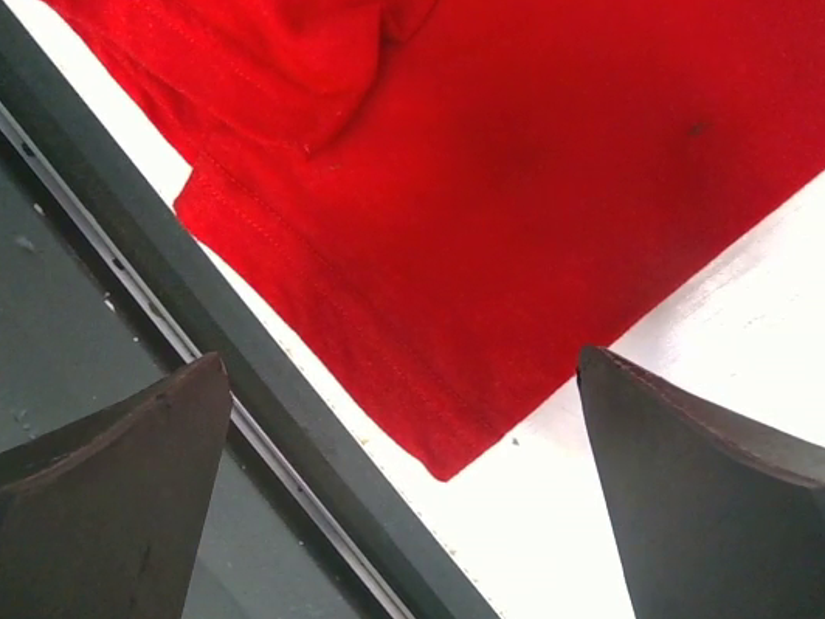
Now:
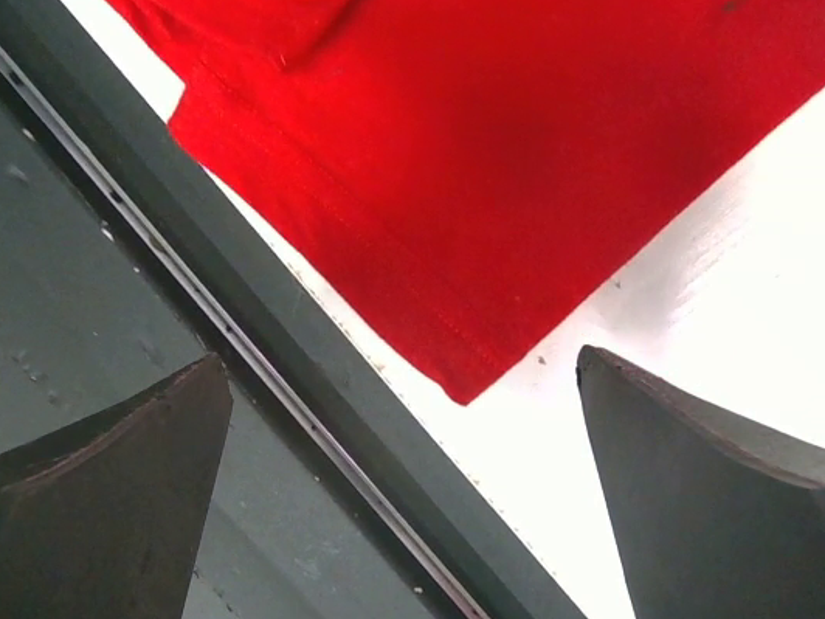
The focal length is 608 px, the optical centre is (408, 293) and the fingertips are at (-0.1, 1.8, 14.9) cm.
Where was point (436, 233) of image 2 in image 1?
[422, 321]
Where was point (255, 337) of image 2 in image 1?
[244, 400]
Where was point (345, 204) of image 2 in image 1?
[338, 288]
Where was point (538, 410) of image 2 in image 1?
[514, 488]
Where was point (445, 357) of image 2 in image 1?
[427, 436]
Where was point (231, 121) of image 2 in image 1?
[233, 206]
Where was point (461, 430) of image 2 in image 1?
[441, 507]
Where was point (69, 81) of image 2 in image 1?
[78, 156]
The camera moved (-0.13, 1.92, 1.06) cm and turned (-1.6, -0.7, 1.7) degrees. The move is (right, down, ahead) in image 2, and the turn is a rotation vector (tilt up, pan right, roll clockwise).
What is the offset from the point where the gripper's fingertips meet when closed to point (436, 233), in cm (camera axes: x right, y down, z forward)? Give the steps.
In image 1: (422, 321)
Lens distortion: small
With the camera's turn undone = (422, 321) rotated by (1.6, 0.7, -1.7) degrees = (430, 303)
Parallax in y = 303 - 233 = 70 px
Pixels from centre = 303 - 293 = 10 px
Depth = (focal length × move down - pixels from centre × move ahead) / parallax = (608 × 1.92 - 10 × 1.06) / 70 = (1167.36 - 10.6) / 70 = 1156.76 / 70 = 16.5 cm
Right of the camera = (x - centre x) × depth / focal length = (436 - 408) × 16.5 / 608 = 0.8 cm
Down from the camera = (y - centre y) × depth / focal length = (233 - 293) × 16.5 / 608 = -1.6 cm
Offset = (right, down, depth) - fingertips = (0.8, -1.6, 16.5) - (-0.1, 1.8, 14.9) = (0.9, -3.4, 1.6) cm
Between the fingers? no
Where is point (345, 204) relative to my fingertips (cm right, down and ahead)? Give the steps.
In image 1: (338, 288)
Lens distortion: small
With the camera's turn undone = (338, 288) rotated by (1.6, 0.7, -1.7) degrees = (345, 273)
Parallax in y = 273 - 204 = 69 px
Pixels from centre = 273 - 293 = -20 px
Depth = (focal length × move down - pixels from centre × move ahead) / parallax = (608 × 1.92 - (-20) × 1.06) / 69 = (1167.36 - (-21.2)) / 69 = 1188.56 / 69 = 17.2 cm
Right of the camera = (x - centre x) × depth / focal length = (345 - 408) × 17.2 / 608 = -1.8 cm
Down from the camera = (y - centre y) × depth / focal length = (204 - 293) × 17.2 / 608 = -2.5 cm
Offset = (right, down, depth) - fingertips = (-1.8, -2.5, 17.2) - (-0.1, 1.8, 14.9) = (-1.7, -4.3, 2.3) cm
Between the fingers? no
